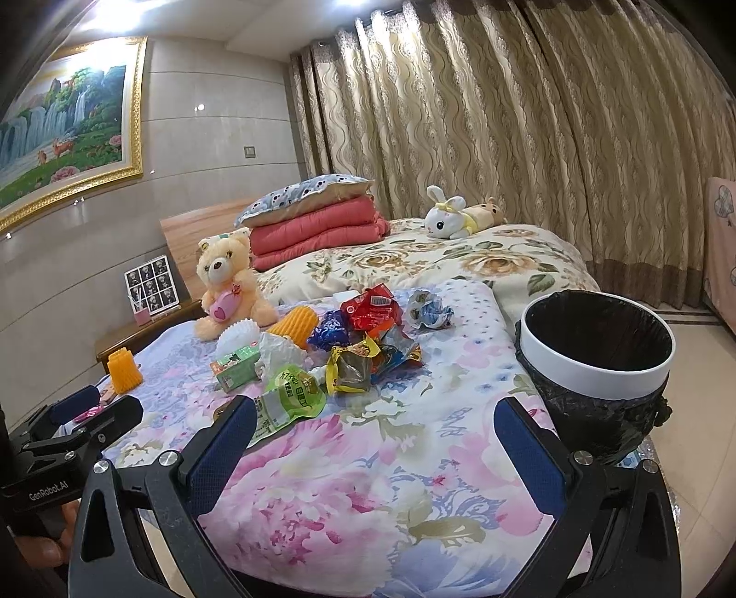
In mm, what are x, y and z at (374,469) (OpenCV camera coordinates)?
(0, 117, 193)

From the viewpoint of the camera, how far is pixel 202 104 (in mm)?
1151

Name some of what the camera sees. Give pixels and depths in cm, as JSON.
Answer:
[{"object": "green carton", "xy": [237, 363], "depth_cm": 34.4}, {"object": "black liner", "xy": [595, 359], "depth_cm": 32.5}, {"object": "green pouch", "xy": [290, 395], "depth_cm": 27.9}, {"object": "yellow wrapper", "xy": [349, 365], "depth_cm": 28.2}]

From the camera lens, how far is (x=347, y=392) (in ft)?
0.908

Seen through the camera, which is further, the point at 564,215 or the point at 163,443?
the point at 564,215

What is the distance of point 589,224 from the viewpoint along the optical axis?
3.816 ft

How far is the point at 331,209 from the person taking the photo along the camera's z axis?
106.0 cm

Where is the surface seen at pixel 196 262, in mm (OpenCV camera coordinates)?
(-883, -264, 1191)

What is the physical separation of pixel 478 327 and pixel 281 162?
2037 millimetres

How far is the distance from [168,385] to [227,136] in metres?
1.728

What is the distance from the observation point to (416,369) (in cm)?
31.7

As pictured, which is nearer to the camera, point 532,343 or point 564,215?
point 532,343

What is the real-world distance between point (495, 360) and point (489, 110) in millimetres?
1578

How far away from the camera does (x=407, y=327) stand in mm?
425

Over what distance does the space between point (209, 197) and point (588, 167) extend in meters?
2.142

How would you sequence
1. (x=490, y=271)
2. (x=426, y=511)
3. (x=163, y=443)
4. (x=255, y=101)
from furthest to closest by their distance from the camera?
(x=255, y=101)
(x=490, y=271)
(x=163, y=443)
(x=426, y=511)

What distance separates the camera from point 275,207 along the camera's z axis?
1.048 metres

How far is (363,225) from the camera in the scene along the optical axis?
42.62 inches
